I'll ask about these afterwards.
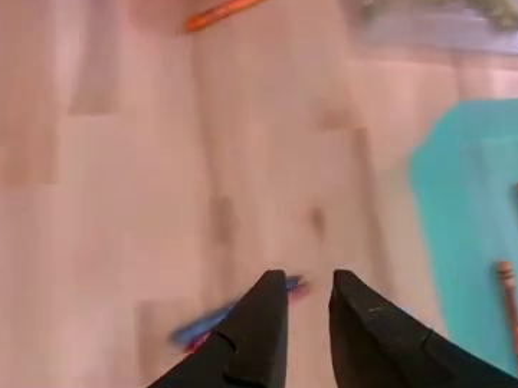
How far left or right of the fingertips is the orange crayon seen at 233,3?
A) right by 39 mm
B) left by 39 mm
B
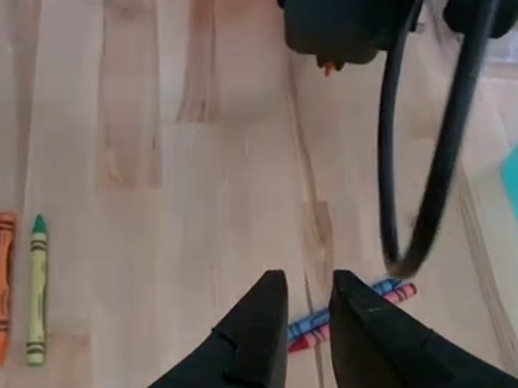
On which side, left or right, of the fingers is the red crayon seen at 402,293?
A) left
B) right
B
